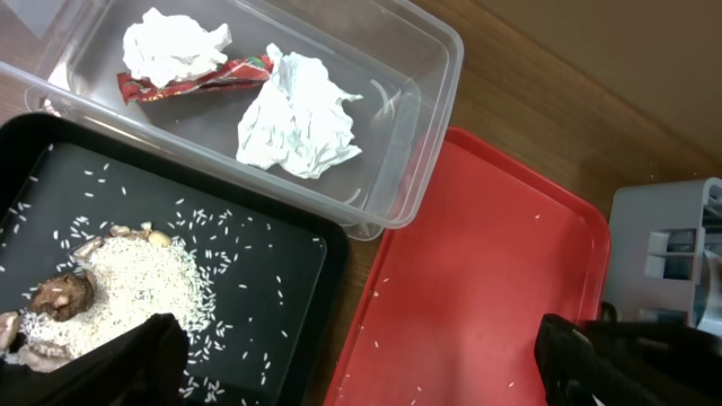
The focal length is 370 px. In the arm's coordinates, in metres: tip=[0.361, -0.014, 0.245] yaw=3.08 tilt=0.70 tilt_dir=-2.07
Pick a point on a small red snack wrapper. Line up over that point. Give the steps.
Small red snack wrapper: pixel (241, 73)
Where the gripper would land: (266, 284)
Gap right in the picture ≈ -0.033 m
Gap up in the picture ≈ 0.184 m
Picture right, in the arm's axes = (cos(yaw), sin(yaw)) = (cos(3.08), sin(3.08)) = (-0.998, 0.062)
Picture up, in the arm's axes = (-sin(yaw), cos(yaw)) = (-0.062, -0.998)
Move = gap right * picture right + gap up * picture up = -0.033 * (-0.998, 0.062) + 0.184 * (-0.062, -0.998) = (0.022, -0.186) m
Goal = tip + move = (0.361, -0.014) + (0.022, -0.186) = (0.383, -0.200) m
Distance to move = sqrt(0.022^2 + (-0.186)^2) = 0.187 m
Lined up before moving (within 0.02 m)? 0.187 >= 0.02, so no
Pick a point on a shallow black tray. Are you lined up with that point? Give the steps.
Shallow black tray: pixel (299, 252)
Where the gripper would land: (266, 284)
Gap right in the picture ≈ 0.029 m
Gap up in the picture ≈ 0.030 m
Picture right, in the arm's axes = (cos(yaw), sin(yaw)) = (cos(3.08), sin(3.08)) = (-0.998, 0.062)
Picture up, in the arm's axes = (-sin(yaw), cos(yaw)) = (-0.062, -0.998)
Move = gap right * picture right + gap up * picture up = 0.029 * (-0.998, 0.062) + 0.030 * (-0.062, -0.998) = (-0.031, -0.028) m
Goal = tip + move = (0.361, -0.014) + (-0.031, -0.028) = (0.330, -0.042) m
Distance to move = sqrt((-0.031)^2 + (-0.028)^2) = 0.042 m
Lined up (within 0.02 m)? 0.042 >= 0.02, so no
